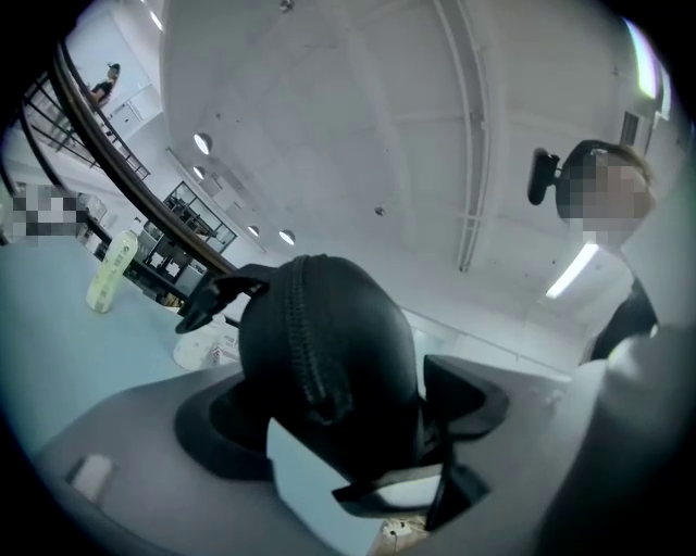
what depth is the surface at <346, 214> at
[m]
I'd say 4.31 m.
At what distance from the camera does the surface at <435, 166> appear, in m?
Roughly 2.08 m.
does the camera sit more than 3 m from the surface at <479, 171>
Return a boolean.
False
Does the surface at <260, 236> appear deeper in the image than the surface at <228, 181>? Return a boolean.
True
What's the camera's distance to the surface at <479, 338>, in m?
Somewhere near 2.54 m.
